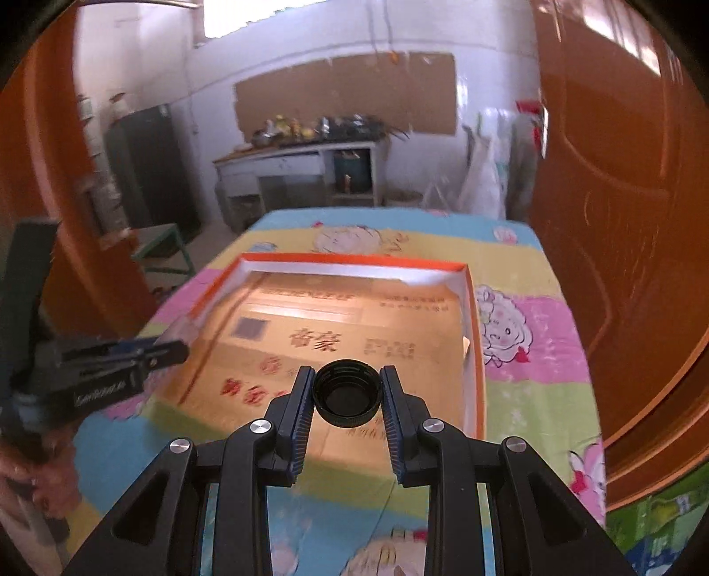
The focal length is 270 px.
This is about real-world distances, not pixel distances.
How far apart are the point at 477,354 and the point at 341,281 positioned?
183 millimetres

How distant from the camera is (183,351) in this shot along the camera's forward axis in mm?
186

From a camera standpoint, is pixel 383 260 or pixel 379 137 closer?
pixel 383 260

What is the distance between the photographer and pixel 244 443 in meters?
0.064

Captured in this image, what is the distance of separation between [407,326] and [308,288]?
0.131 m

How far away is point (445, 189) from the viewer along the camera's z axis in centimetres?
128.2

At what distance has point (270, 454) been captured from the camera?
2.62 inches

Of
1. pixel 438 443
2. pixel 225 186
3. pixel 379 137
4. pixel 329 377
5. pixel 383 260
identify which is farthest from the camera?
pixel 225 186

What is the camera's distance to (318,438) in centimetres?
19.0

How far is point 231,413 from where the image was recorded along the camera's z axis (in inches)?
8.31

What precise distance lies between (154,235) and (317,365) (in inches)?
62.78

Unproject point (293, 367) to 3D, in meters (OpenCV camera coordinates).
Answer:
(-0.051, 0.058, 0.240)

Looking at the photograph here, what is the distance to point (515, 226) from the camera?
0.423 metres

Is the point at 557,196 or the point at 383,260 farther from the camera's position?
the point at 557,196

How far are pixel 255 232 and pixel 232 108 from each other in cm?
220.5

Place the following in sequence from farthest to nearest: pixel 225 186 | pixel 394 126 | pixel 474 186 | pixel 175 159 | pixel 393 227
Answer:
1. pixel 175 159
2. pixel 225 186
3. pixel 394 126
4. pixel 474 186
5. pixel 393 227

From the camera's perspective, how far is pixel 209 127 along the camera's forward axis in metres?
1.940

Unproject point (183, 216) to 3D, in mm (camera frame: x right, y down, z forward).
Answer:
(-1688, -884, 2309)

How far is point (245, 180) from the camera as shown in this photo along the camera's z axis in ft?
5.637

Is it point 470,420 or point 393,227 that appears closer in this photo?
point 470,420

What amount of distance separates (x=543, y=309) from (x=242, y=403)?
0.337 m

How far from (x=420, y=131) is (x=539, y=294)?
6.048 ft

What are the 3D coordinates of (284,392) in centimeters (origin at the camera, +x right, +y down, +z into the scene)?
(-5.6, 7.7, 22.3)
